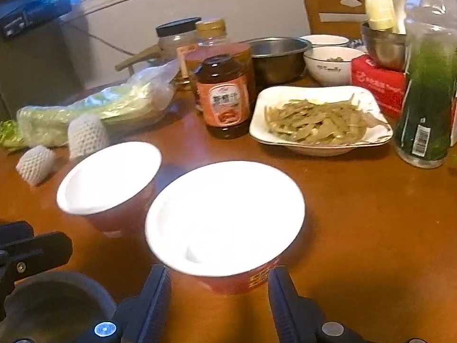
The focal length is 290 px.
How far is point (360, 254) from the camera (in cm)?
21.1
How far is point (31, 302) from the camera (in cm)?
18.7
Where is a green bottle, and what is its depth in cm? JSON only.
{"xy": [436, 21], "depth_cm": 17.2}
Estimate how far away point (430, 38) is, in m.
0.19
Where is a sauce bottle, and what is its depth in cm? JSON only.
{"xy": [221, 81], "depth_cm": 32.2}
